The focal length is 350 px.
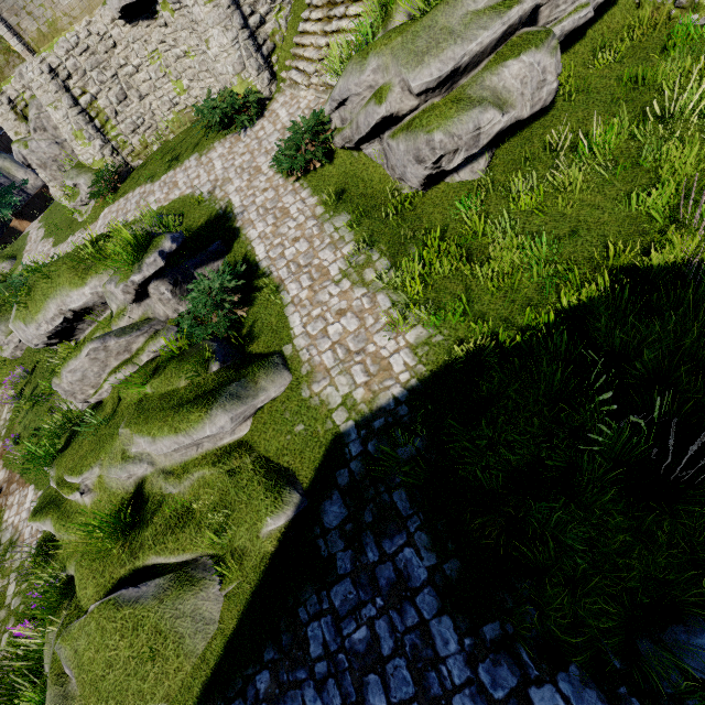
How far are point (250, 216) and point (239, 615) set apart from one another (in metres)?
8.97

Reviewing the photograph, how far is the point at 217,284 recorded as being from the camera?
25.1 ft

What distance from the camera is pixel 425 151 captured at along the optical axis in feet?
22.1

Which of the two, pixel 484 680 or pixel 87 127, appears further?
pixel 87 127

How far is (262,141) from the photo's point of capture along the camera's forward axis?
11.6 metres

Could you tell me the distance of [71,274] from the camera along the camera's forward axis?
9.45 metres

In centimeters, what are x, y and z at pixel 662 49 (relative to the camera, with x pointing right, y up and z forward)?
(637, 624, 724)

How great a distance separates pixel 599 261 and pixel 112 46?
19585 mm

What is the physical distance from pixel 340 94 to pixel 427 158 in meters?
2.75

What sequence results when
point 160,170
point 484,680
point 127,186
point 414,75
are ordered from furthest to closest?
point 127,186 > point 160,170 > point 414,75 > point 484,680

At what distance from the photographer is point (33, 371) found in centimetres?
1528

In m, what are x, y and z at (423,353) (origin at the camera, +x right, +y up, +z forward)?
(1.17, -0.01, 5.82)

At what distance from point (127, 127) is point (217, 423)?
16997mm

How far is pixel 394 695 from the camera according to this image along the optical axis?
12.5 feet

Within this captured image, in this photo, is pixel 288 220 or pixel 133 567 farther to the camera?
pixel 288 220

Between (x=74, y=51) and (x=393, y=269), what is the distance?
17585 mm

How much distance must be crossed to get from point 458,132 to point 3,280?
26722 millimetres

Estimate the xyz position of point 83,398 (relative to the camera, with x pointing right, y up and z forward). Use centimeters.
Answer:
(-676, -115, 884)

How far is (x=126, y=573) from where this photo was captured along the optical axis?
564cm

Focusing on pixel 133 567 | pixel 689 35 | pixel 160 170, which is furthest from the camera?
pixel 160 170

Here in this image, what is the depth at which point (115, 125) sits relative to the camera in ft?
51.3

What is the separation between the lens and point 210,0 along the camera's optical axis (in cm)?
1117

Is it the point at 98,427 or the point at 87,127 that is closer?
the point at 98,427
